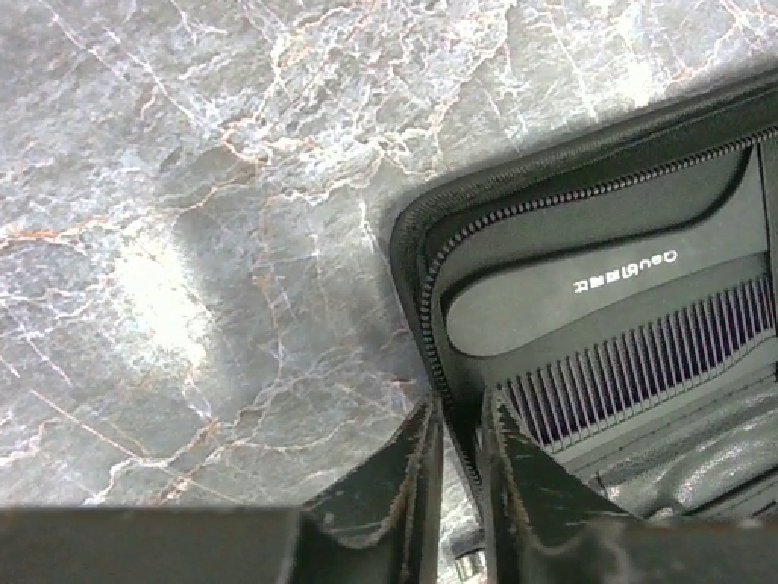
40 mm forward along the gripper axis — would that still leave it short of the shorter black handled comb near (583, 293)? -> no
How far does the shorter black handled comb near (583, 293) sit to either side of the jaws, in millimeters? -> right by 31 mm
